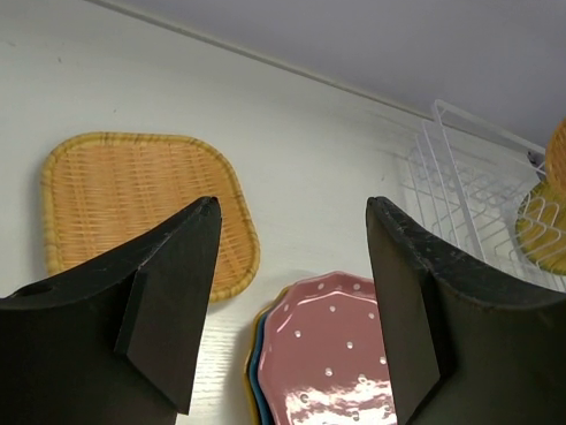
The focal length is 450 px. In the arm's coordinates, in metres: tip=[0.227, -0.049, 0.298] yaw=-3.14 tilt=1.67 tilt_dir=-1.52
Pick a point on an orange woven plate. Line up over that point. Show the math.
Orange woven plate: pixel (113, 186)
Spot straight below the gripper: (123, 423)
Gap right in the image ≈ -0.068 m
Gap up in the image ≈ 0.199 m
Image right, in the arm's axes = (cos(yaw), sin(yaw)) = (cos(-3.14), sin(-3.14)) = (-1.000, -0.002)
Image up, in the arm's axes = (-sin(yaw), cos(yaw)) = (0.002, -1.000)
Move = gap right * image right + gap up * image up = -0.068 * (-1.000, -0.002) + 0.199 * (0.002, -1.000) = (0.068, -0.199) m
Goal = tip + move = (0.227, -0.049) + (0.068, -0.199) = (0.295, -0.248) m
Distance to move = sqrt(0.068^2 + (-0.199)^2) = 0.210 m
Already lined up (within 0.02 m)? 0.210 >= 0.02, so no
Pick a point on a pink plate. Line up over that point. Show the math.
Pink plate: pixel (322, 370)
Spot straight below the gripper: (123, 423)
Gap right in the image ≈ 0.155 m
Gap up in the image ≈ 0.057 m
Image right, in the arm's axes = (cos(yaw), sin(yaw)) = (cos(-3.14), sin(-3.14)) = (-1.000, -0.002)
Image up, in the arm's axes = (-sin(yaw), cos(yaw)) = (0.002, -1.000)
Move = gap right * image right + gap up * image up = 0.155 * (-1.000, -0.002) + 0.057 * (0.002, -1.000) = (-0.155, -0.057) m
Goal = tip + move = (0.227, -0.049) + (-0.155, -0.057) = (0.072, -0.106) m
Distance to move = sqrt((-0.155)^2 + (-0.057)^2) = 0.165 m
Already lined up (within 0.02 m)? 0.165 >= 0.02, so no
